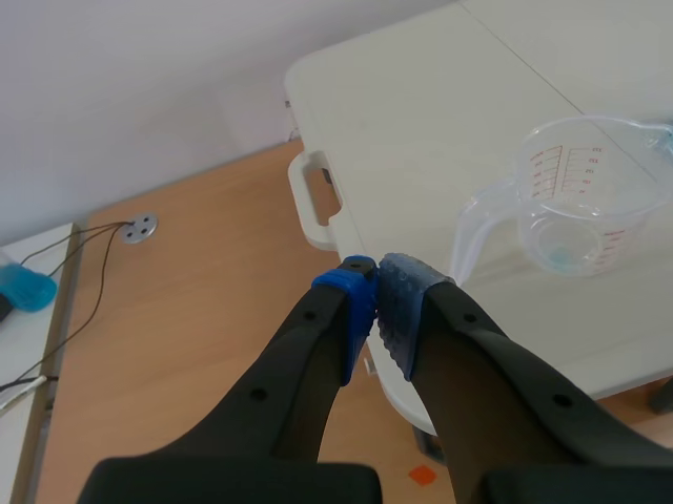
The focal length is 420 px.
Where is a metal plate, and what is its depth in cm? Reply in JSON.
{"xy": [145, 223], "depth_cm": 77.7}
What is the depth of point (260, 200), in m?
0.743
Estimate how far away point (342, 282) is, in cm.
9.5
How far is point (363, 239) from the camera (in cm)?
36.6
